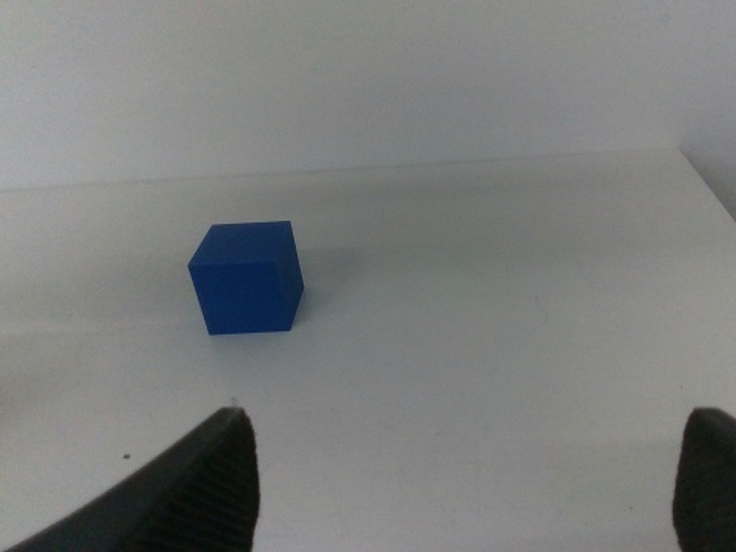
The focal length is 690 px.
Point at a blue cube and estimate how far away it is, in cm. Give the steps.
Location: (243, 267)
Opposite edges: (243, 224), (249, 331)
Apparent span = sqrt((249 - 243)**2 + (331 - 224)**2) = 107 px
Physical span ~ 6.8 cm
Depth = focal length * physical span / apparent span = 690 * 6.8 / 107 = 43.9 cm
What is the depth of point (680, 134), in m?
0.616
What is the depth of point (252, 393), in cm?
37.8
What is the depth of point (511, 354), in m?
0.391
